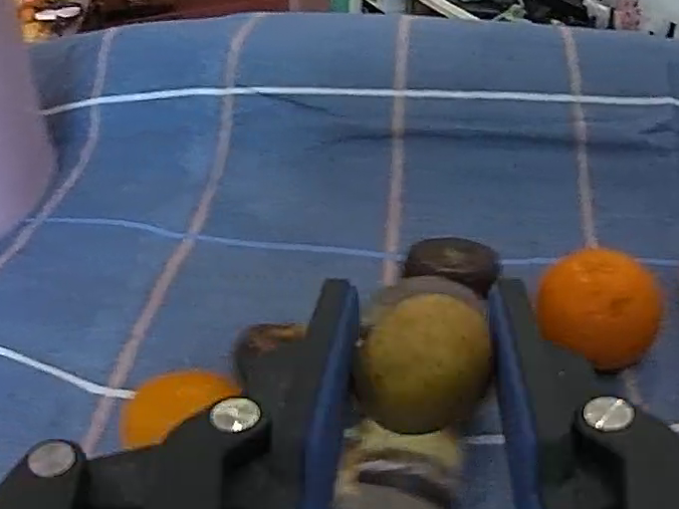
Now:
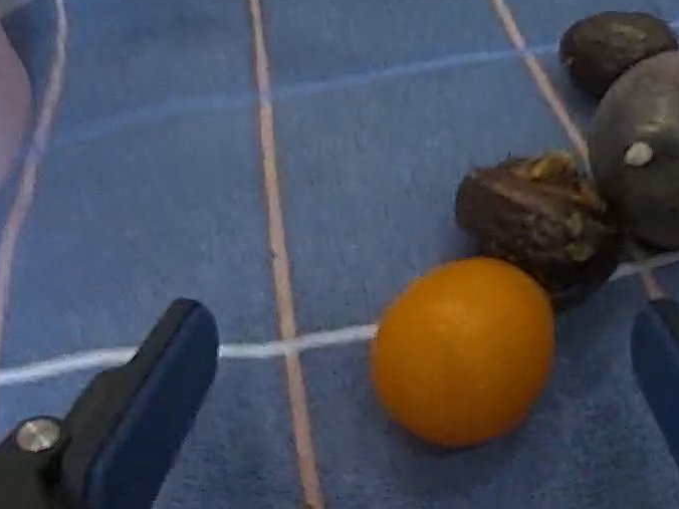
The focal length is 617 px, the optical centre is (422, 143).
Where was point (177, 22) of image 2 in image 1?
[164, 164]
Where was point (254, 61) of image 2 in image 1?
[199, 210]
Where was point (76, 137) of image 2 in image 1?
[66, 221]
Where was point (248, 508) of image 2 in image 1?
hidden
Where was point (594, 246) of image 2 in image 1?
hidden
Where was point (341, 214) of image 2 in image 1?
[188, 328]
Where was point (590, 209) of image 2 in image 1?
hidden
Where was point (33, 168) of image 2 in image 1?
[31, 230]
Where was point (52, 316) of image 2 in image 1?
out of view
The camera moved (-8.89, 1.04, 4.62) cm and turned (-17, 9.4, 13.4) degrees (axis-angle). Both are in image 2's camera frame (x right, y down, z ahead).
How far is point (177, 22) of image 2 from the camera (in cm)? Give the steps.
Same point in image 1: (164, 164)
Lens distortion: too large to triangulate
Depth by eye ≈ 22.5 cm
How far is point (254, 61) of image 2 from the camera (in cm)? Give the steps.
Same point in image 1: (199, 210)
Lens distortion: too large to triangulate
Depth by eye ≈ 21.1 cm
